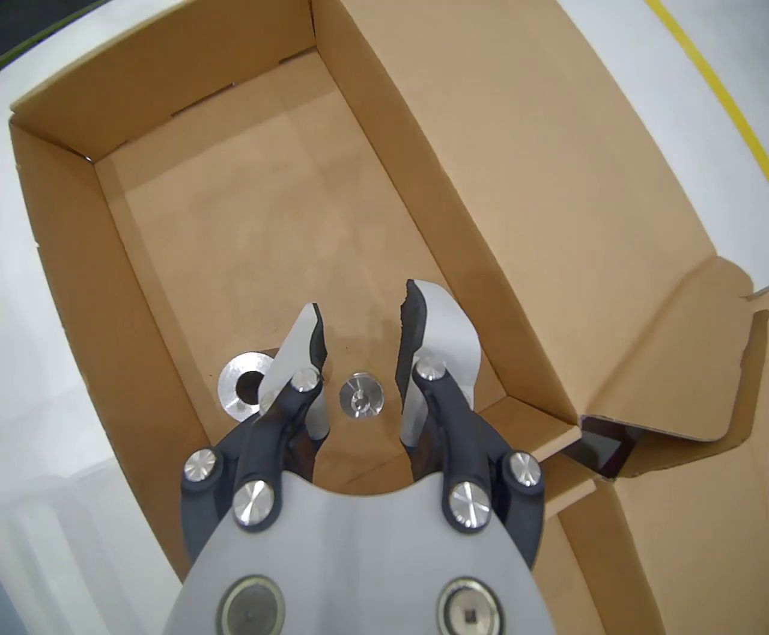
Q: Taking the silver disc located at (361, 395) as the fixed target, in which direction, right or left, must the cardboard box located at (214, 172) travel within the frame?
A) left
B) right
A: B
Q: Choose down or up: on screen, which way is the silver disc from the cardboard box located at (214, 172)?
A) down
B) up
A: A
Q: Would the silver disc be too wide to fit between fingers spread 50 mm apart?
A) Yes
B) No
A: B
